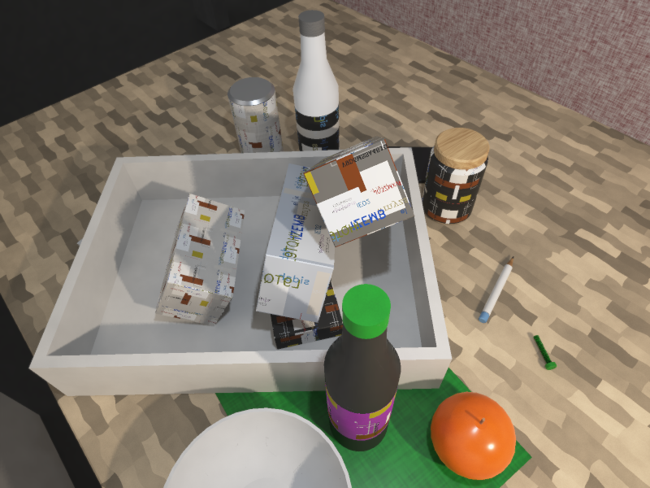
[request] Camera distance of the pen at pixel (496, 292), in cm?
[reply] 53.8cm
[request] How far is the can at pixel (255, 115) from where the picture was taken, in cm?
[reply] 62.0cm
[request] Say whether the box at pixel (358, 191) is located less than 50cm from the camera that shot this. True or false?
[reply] true
